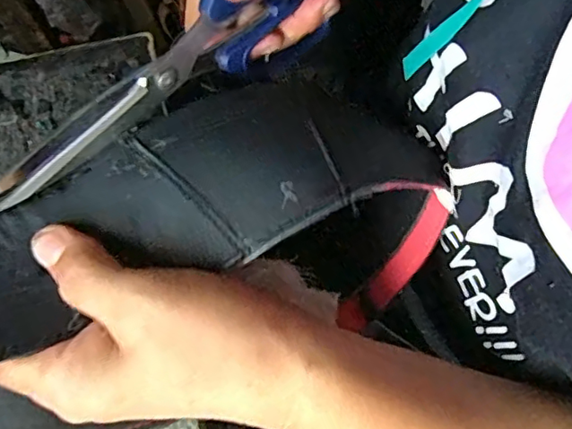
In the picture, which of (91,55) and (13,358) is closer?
(13,358)

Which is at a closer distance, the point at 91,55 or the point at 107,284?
the point at 107,284

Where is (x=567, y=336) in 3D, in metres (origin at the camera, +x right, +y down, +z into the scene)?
(0.104, 0.043, 0.210)

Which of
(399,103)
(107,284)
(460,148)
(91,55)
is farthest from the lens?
(91,55)

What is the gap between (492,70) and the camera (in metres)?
0.23

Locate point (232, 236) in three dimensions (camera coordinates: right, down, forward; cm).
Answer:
(-2.1, 0.7, 22.8)

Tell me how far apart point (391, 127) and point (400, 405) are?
0.441 feet

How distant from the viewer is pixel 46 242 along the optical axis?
0.23m

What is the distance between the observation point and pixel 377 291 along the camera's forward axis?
0.29 m

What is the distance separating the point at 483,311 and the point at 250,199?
0.14 m

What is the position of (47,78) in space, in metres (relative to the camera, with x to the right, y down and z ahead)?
(-0.142, -0.084, 0.332)

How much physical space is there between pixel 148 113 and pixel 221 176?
46mm

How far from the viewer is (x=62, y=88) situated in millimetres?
326

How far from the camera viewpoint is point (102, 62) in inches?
13.12

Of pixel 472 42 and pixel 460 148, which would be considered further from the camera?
pixel 460 148

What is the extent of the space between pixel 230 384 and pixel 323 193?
3.03 inches

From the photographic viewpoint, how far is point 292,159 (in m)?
0.24

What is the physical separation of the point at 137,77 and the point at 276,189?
0.250ft

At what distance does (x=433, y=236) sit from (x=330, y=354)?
97mm

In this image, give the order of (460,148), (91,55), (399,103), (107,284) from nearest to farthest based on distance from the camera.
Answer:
(107,284) → (460,148) → (399,103) → (91,55)

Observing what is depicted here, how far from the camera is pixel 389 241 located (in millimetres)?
298

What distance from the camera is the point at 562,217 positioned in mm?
206

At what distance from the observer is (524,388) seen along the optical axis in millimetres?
265
